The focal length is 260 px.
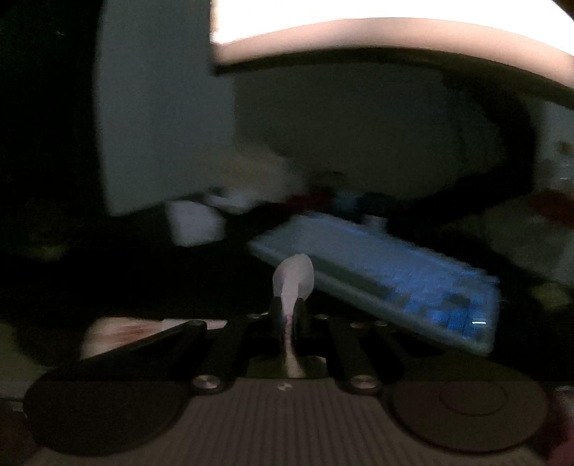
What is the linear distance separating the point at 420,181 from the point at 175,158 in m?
0.754

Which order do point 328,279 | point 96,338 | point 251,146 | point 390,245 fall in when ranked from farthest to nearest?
1. point 251,146
2. point 390,245
3. point 328,279
4. point 96,338

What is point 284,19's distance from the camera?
267 millimetres

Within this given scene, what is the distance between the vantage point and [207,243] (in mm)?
413

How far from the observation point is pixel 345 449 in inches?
1.39

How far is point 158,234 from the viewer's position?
0.433 meters

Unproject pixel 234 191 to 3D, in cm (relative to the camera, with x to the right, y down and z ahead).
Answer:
(-11.0, -11.5, 58.1)

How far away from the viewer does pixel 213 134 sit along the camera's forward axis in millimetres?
768

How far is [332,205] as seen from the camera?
0.506 m

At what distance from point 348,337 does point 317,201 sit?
452mm

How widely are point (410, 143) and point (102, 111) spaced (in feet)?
3.504

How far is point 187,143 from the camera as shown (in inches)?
31.54

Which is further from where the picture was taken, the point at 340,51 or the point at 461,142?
the point at 461,142

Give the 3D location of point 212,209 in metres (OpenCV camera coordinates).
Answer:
(-0.120, -0.058, 0.437)

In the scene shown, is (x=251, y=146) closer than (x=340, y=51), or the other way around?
(x=340, y=51)

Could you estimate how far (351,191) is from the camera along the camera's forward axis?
509 mm

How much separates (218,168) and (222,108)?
18.9cm
